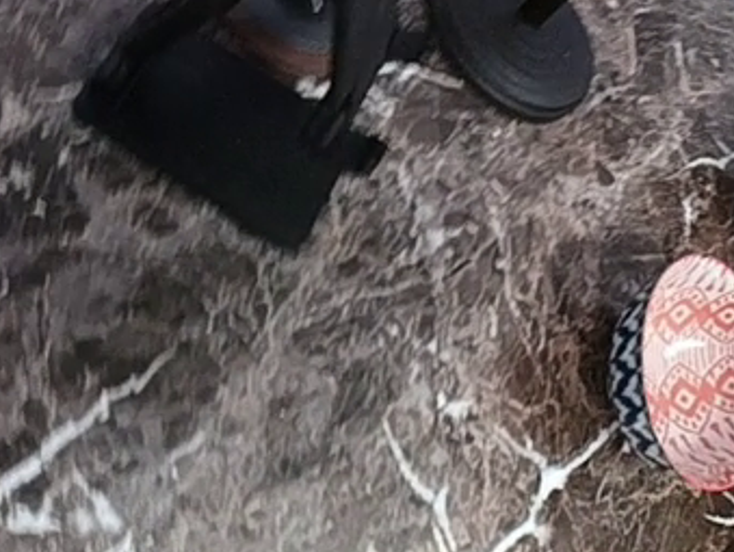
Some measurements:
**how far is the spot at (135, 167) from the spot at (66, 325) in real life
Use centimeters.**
7.3

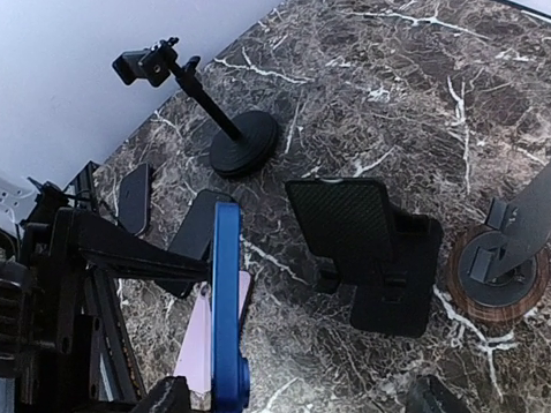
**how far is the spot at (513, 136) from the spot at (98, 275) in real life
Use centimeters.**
61.1

